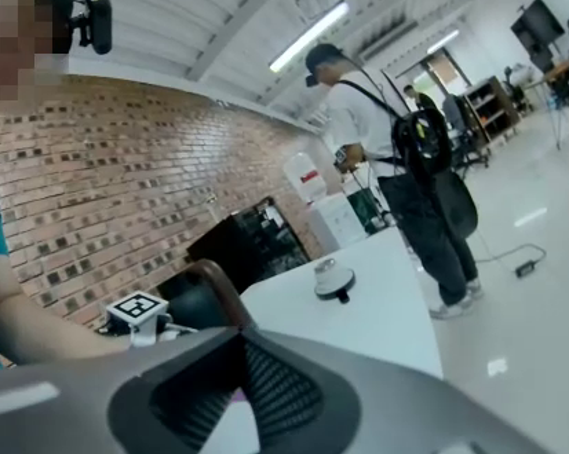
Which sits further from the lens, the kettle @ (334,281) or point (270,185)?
Point (270,185).
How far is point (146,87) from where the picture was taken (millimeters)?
Roughly 1283 mm.
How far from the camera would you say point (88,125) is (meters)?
Roughly 0.780 m.
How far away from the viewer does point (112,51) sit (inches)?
Roughly 43.6 in.
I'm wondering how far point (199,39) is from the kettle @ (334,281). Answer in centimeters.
Roughly 262.6 cm.
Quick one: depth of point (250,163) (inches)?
Roughly 79.8 in.
